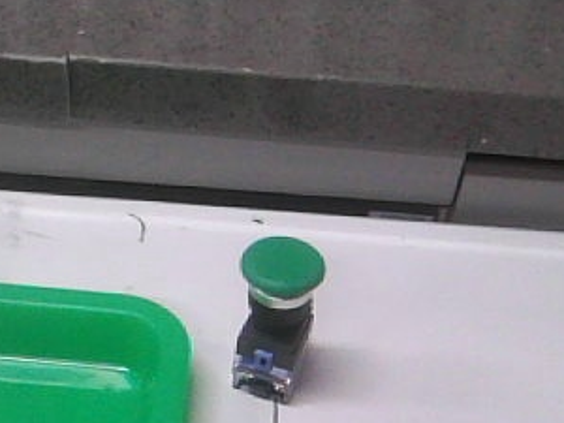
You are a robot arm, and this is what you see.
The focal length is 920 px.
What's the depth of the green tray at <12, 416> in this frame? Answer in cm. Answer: It's roughly 43.3 cm from the lens.
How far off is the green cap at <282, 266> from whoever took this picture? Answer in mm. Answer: 409 mm.
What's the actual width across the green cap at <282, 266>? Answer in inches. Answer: It's about 1.4 in across.
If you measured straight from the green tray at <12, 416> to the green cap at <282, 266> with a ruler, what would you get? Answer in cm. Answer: ~14.5 cm
